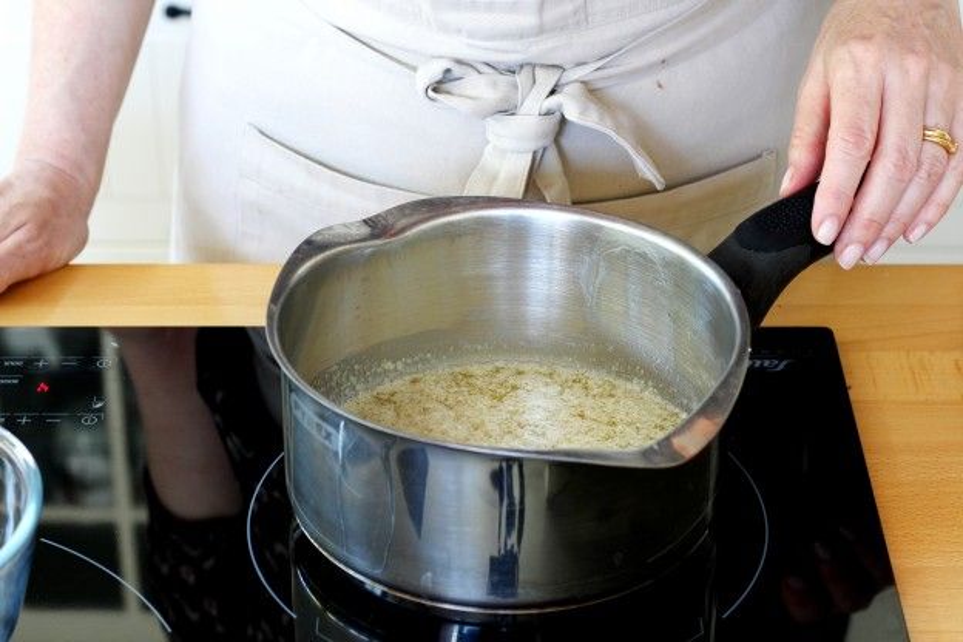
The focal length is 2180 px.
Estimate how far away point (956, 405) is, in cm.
101.3
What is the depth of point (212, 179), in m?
1.230
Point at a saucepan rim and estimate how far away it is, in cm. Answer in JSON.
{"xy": [497, 206], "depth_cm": 96.3}
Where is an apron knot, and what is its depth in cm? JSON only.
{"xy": [523, 124], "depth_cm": 109.6}
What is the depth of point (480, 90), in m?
1.097
